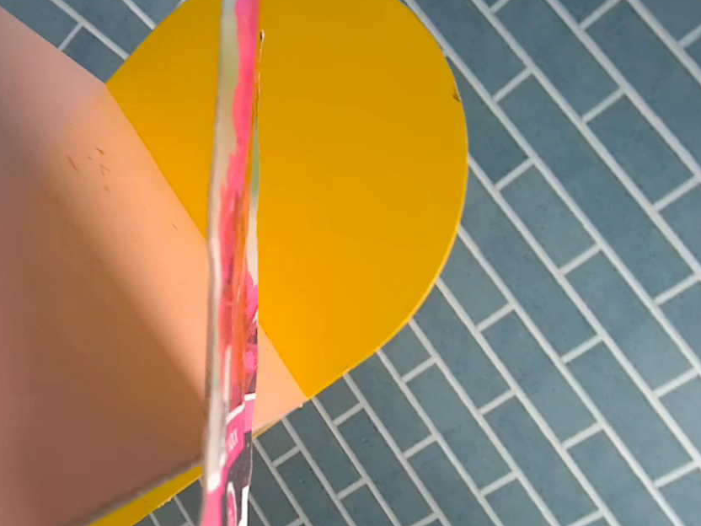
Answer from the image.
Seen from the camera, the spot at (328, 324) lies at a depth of 0.287 m.
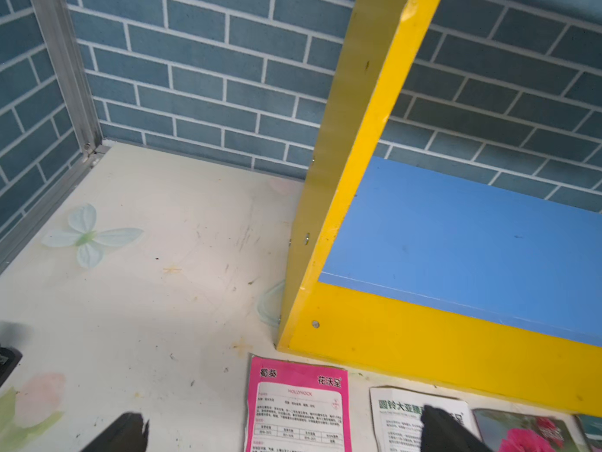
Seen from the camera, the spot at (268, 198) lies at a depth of 0.509 m.
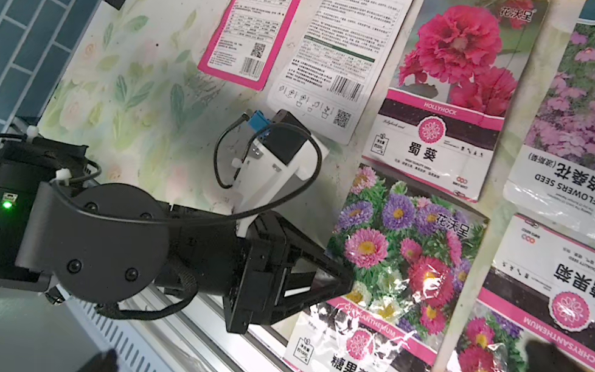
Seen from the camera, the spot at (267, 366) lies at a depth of 0.403 m.
